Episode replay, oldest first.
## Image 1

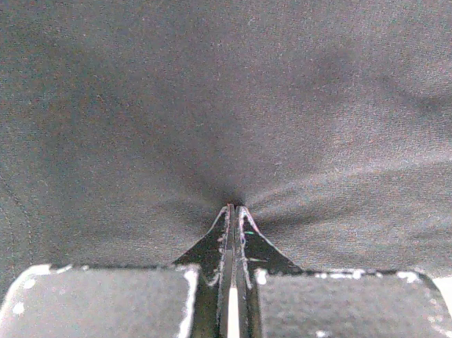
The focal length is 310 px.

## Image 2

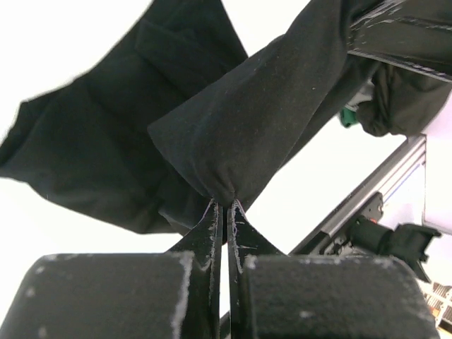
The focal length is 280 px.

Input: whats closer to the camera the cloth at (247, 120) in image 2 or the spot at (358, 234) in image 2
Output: the cloth at (247, 120) in image 2
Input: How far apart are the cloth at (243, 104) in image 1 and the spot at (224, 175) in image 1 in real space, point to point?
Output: 3.2 cm
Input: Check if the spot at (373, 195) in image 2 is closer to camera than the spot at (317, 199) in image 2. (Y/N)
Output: N
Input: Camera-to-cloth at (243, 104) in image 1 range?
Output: 11.7 cm
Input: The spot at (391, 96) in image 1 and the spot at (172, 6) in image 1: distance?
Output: 8.6 cm
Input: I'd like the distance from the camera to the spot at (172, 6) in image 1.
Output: 9.9 cm
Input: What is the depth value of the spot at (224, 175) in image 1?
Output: 13.3 cm
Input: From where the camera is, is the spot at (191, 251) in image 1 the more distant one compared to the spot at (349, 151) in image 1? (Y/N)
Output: N
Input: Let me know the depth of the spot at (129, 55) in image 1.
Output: 10.6 cm
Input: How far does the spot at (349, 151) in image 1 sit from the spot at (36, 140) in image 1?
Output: 12.6 cm
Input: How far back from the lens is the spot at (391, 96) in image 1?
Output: 11.6 cm
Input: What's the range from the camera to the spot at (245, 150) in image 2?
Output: 14.8 cm
